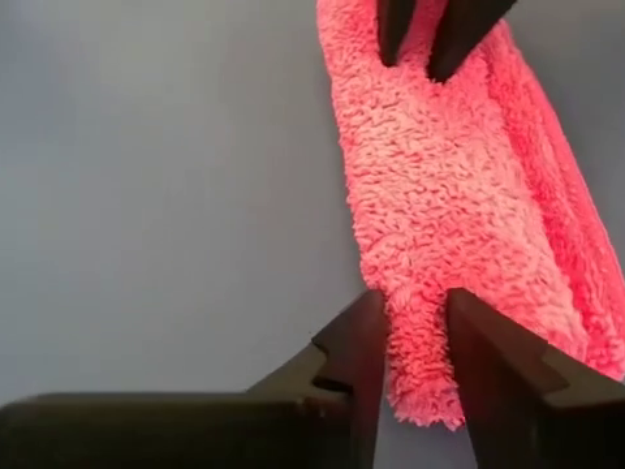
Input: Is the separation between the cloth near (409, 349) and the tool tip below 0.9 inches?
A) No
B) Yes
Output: B)
